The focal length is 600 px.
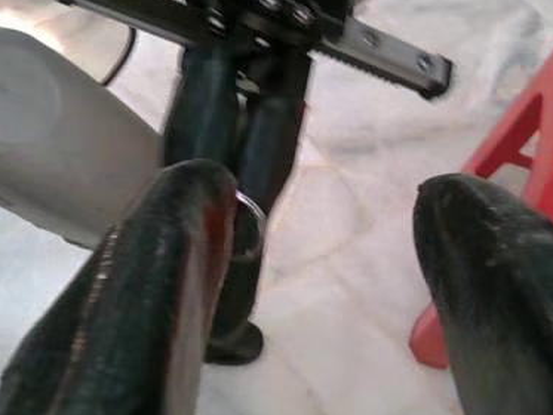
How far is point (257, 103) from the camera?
0.17 meters

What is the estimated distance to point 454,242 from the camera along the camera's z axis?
0.273ft

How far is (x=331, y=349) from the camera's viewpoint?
84.6 centimetres

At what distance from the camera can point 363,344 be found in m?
0.85

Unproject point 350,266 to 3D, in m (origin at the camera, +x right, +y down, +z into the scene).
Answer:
(0.110, 0.085, 0.893)

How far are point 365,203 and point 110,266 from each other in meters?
0.88

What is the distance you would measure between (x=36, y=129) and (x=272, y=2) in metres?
0.17

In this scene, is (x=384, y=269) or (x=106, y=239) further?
(x=384, y=269)

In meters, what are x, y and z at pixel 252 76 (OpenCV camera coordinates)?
(-0.007, -0.037, 0.166)

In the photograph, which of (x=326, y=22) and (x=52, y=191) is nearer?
(x=326, y=22)

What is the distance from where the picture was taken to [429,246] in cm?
9.6

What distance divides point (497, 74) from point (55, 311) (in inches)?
46.06

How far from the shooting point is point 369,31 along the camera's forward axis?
0.17m

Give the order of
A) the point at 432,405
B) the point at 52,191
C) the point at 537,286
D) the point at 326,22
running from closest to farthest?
the point at 537,286
the point at 326,22
the point at 52,191
the point at 432,405

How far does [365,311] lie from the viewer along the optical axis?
86.6cm

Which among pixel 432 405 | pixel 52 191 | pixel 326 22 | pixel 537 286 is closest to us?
pixel 537 286

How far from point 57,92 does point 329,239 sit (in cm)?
66.2

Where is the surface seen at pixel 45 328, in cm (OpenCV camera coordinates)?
(-2.6, 1.3, 6.9)

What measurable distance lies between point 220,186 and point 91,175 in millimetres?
220

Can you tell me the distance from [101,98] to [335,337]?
62.7cm

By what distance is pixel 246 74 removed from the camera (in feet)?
0.55

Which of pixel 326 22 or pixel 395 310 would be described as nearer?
pixel 326 22

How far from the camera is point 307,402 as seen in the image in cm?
81.9
